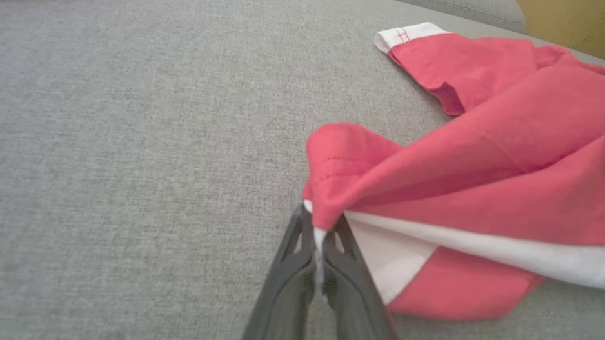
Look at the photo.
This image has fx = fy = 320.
> How far into the scene is the spot at [333, 142], counting from the camera? Use a full sentence.
The distance between the camera and the spot at [333, 142] comes out to 10.6 centimeters.
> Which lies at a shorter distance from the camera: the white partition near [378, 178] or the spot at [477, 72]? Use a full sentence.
I can't tell, because I don't see any white partition.
> Guess how far the cloth near [485, 177] is from the lens. Use a full sentence.
The camera sees the cloth near [485, 177] at a depth of 12.4 centimeters.
> Give an estimate of the distance between the spot at [450, 22] and the spot at [208, 121]. Use a full sentence.
The 3D distance between the spot at [450, 22] and the spot at [208, 121] comes to 27.5 centimeters.
